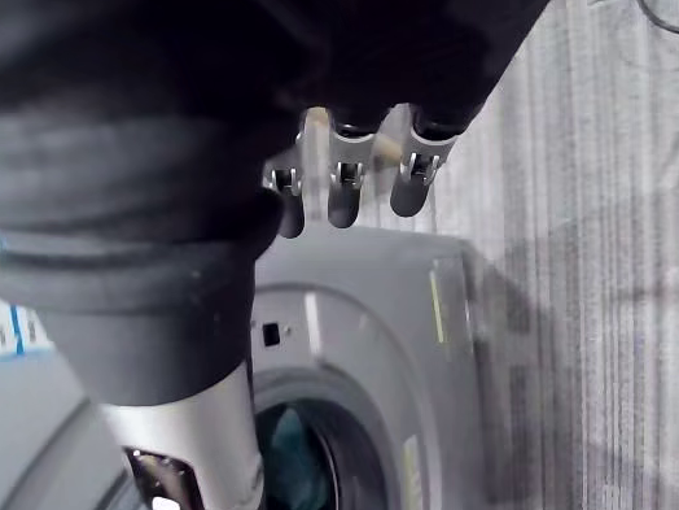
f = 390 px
The spot at pixel [334, 60] is how far from the camera? A rough figure will do. Answer: Looks like 73 millimetres.
Which is further off, the spot at pixel [507, 478] or the spot at pixel [233, 365]? Answer: I think the spot at pixel [507, 478].
Give me the range from the camera to the spot at pixel [253, 453]. A rough figure will do. Answer: Approximately 75 millimetres.
Which is closer to the camera if you compare the spot at pixel [451, 121] and the spot at pixel [232, 485]? Answer: The spot at pixel [232, 485], by the look of it.
For this image, is the spot at pixel [410, 466] less than 740 millimetres away from the camera? Answer: Yes
distance the spot at pixel [451, 121] and the spot at pixel [507, 478]
A rough figure will do. Answer: Estimated: 669 millimetres.
